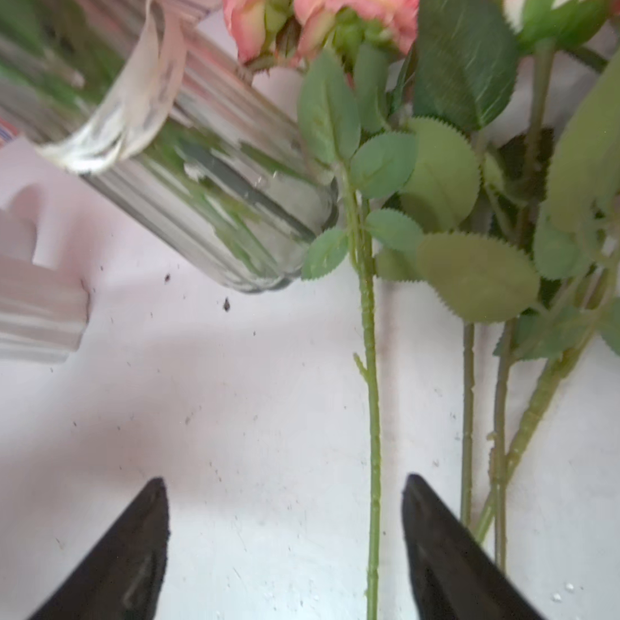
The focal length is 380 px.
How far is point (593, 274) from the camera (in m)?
0.151
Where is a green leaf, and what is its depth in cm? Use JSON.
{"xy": [466, 46], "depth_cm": 15.1}
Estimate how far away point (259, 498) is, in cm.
22.6
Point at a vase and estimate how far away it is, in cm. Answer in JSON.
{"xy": [25, 24], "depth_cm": 10.8}
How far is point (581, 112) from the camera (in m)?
0.116
